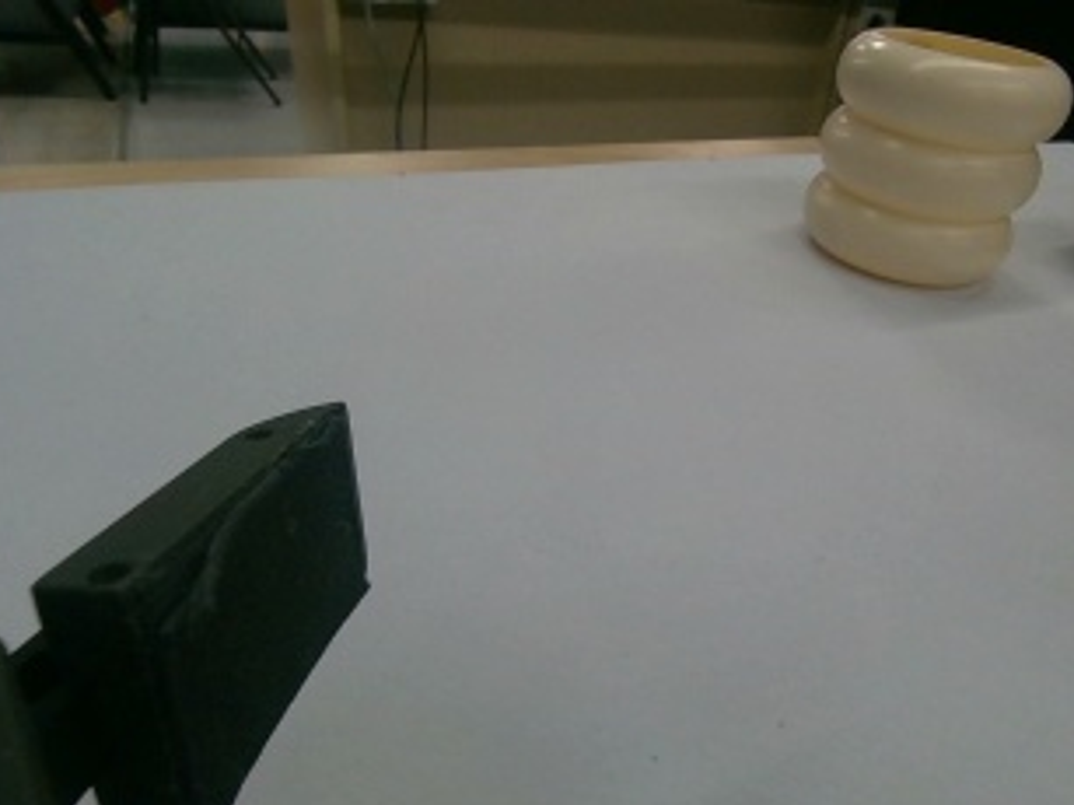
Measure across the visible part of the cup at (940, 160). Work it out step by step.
Physical span ≈ 9.9 cm
Opposite edges: (824, 132), (1038, 185)
Span in pixels = √((1038 - 824)² + (185 - 132)²) = 220 px
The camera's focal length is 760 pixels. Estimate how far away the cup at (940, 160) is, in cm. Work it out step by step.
Distance from the camera = focal length × physical span / span in pixels = 760 × 9.9 / 220 = 34.2 cm
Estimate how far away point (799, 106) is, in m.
1.835
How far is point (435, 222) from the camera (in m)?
0.361
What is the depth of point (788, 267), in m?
0.367
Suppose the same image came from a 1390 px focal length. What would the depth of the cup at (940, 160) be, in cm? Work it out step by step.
Distance from the camera = focal length × physical span / span in pixels = 1390 × 9.9 / 220 = 62.5 cm
